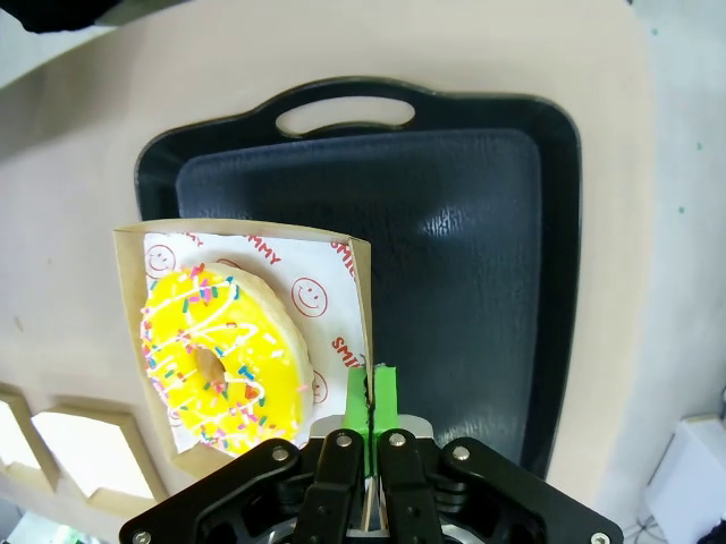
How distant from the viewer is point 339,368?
0.542 feet

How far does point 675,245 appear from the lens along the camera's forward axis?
3.388 ft

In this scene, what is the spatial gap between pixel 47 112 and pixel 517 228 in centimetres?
38.7

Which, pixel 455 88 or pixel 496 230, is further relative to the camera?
pixel 496 230

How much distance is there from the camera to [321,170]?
0.843 ft

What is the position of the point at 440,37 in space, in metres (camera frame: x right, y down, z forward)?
(0.049, -0.157, 0.229)

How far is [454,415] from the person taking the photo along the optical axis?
0.306 m

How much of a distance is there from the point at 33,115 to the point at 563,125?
0.416 m

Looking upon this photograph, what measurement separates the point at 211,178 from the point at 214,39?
0.100 m

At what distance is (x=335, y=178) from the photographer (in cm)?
25.8

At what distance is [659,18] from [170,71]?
4.318 feet

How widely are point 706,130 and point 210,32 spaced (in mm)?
1384

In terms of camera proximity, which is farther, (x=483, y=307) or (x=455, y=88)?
(x=483, y=307)

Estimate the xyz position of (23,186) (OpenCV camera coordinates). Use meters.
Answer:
(-0.310, -0.088, 0.275)

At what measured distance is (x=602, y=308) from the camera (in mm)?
278

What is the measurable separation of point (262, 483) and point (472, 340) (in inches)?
8.62

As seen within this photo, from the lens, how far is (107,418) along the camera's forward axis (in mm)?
329

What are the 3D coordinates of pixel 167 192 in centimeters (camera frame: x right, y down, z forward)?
(-13.7, -6.3, 26.0)

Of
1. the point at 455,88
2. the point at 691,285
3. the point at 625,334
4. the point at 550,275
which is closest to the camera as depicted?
the point at 455,88

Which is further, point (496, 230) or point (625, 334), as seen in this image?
point (625, 334)

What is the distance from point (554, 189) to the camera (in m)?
0.243

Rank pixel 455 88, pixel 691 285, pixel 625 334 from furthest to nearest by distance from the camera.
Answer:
pixel 691 285 → pixel 625 334 → pixel 455 88

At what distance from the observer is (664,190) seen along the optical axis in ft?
3.212
